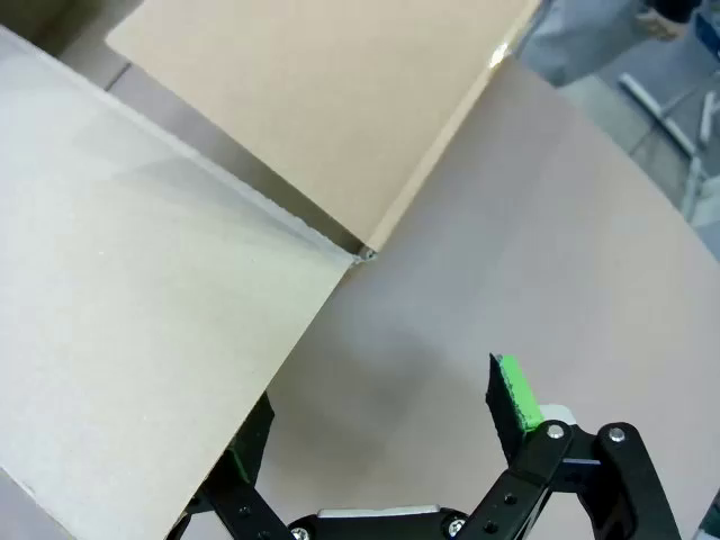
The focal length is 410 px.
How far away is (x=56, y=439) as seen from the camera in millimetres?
74

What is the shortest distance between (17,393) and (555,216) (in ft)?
1.014

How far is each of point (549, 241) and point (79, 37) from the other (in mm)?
403

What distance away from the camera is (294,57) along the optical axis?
117mm

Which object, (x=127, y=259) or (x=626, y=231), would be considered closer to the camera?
(x=127, y=259)

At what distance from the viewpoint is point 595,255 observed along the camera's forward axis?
27.2 centimetres

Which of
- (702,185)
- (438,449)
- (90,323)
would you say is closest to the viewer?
(90,323)

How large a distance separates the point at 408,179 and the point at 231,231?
64 millimetres

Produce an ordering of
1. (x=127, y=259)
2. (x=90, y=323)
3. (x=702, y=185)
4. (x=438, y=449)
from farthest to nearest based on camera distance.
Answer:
(x=702, y=185)
(x=438, y=449)
(x=127, y=259)
(x=90, y=323)

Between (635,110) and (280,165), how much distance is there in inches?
72.74

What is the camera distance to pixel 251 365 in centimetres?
11.1

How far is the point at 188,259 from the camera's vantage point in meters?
0.121

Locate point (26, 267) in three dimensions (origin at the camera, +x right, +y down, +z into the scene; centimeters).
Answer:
(-10.3, -0.4, 9.7)

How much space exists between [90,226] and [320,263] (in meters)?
0.079

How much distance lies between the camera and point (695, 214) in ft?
4.103

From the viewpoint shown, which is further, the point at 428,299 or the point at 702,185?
the point at 702,185

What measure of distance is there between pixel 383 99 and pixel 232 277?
78 millimetres

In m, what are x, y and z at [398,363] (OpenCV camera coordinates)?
(0.024, 0.051, 0.247)

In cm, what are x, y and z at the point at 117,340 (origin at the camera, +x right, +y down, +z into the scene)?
(-6.3, 1.6, 9.4)

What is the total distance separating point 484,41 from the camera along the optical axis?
147mm

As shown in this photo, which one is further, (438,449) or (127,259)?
(438,449)

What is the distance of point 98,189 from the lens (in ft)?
0.394

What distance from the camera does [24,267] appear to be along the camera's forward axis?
0.318 ft
